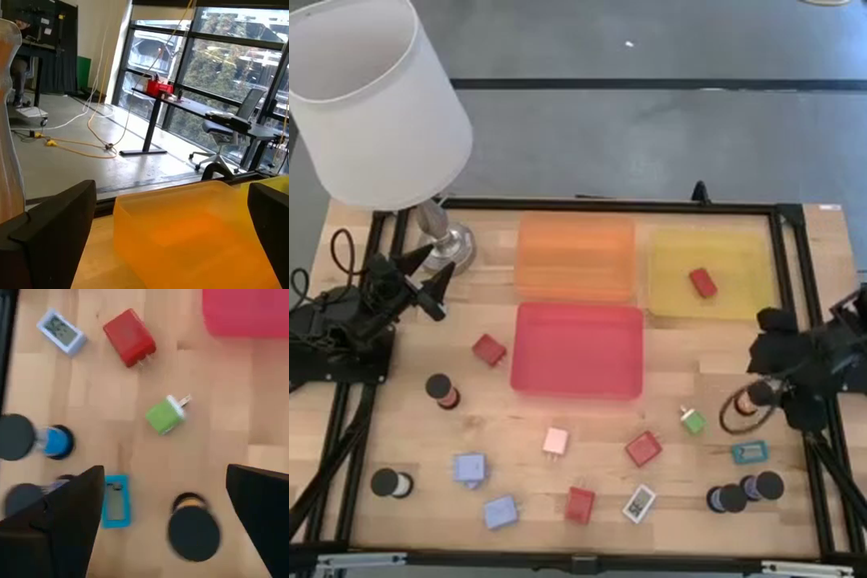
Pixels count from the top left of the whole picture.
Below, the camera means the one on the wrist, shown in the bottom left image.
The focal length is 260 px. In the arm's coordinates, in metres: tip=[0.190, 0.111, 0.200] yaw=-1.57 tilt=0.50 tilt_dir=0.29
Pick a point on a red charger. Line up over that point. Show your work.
Red charger: at (130, 337)
Going straight down, the gripper lands at: (180, 468)
Offset right in the picture ~ -0.058 m
Offset up in the picture ~ 0.157 m
Picture right, in the arm's axes = (cos(yaw), sin(yaw)) = (cos(-1.57), sin(-1.57)) = (0.001, -1.000)
Picture up, in the arm's axes = (-sin(yaw), cos(yaw)) = (1.000, 0.001)
Move = offset right * picture right + offset up * picture up = -0.058 * (0.001, -1.000) + 0.157 * (1.000, 0.001) = (0.157, 0.058) m
New position = tip + move = (0.190, 0.111) + (0.157, 0.058) = (0.347, 0.169) m
Length of the move = sqrt(0.157**2 + 0.058**2) = 0.167 m
Lined up before the move (within 0.02 m)? 0.167 >= 0.02, so no
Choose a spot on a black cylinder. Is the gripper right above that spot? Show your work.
Black cylinder: at (193, 529)
Going straight down, the gripper lands at: (180, 468)
Offset right in the picture ~ 0.012 m
Offset up in the picture ~ -0.047 m
Picture right, in the arm's axes = (cos(yaw), sin(yaw)) = (cos(-1.57), sin(-1.57)) = (0.001, -1.000)
Picture up, in the arm's axes = (-sin(yaw), cos(yaw)) = (1.000, 0.001)
Move = offset right * picture right + offset up * picture up = 0.012 * (0.001, -1.000) + (-0.047) * (1.000, 0.001) = (-0.047, -0.012) m
New position = tip + move = (0.190, 0.111) + (-0.047, -0.012) = (0.143, 0.099) m
Length of the move = sqrt((-0.047)**2 + (-0.012)**2) = 0.049 m
Lined up (within 0.02 m)? 0.049 >= 0.02, so no
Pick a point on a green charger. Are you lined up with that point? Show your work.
Green charger: at (164, 416)
Going straight down, the gripper lands at: (180, 468)
Offset right in the picture ~ -0.017 m
Offset up in the picture ~ 0.060 m
Picture right, in the arm's axes = (cos(yaw), sin(yaw)) = (cos(-1.57), sin(-1.57)) = (0.001, -1.000)
Picture up, in the arm's axes = (-sin(yaw), cos(yaw)) = (1.000, 0.001)
Move = offset right * picture right + offset up * picture up = -0.017 * (0.001, -1.000) + 0.060 * (1.000, 0.001) = (0.060, 0.017) m
New position = tip + move = (0.190, 0.111) + (0.060, 0.017) = (0.250, 0.128) m
Length of the move = sqrt(0.060**2 + 0.017**2) = 0.062 m
Lined up (within 0.02 m)? 0.062 >= 0.02, so no
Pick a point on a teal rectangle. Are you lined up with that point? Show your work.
Teal rectangle: at (115, 502)
Going straight down, the gripper lands at: (180, 468)
Offset right in the picture ~ -0.078 m
Offset up in the picture ~ -0.040 m
Picture right, in the arm's axes = (cos(yaw), sin(yaw)) = (cos(-1.57), sin(-1.57)) = (0.001, -1.000)
Picture up, in the arm's axes = (-sin(yaw), cos(yaw)) = (1.000, 0.001)
Move = offset right * picture right + offset up * picture up = -0.078 * (0.001, -1.000) + (-0.040) * (1.000, 0.001) = (-0.040, 0.078) m
New position = tip + move = (0.190, 0.111) + (-0.040, 0.078) = (0.150, 0.189) m
Length of the move = sqrt((-0.040)**2 + 0.078**2) = 0.088 m
Lined up (within 0.02 m)? 0.088 >= 0.02, so no
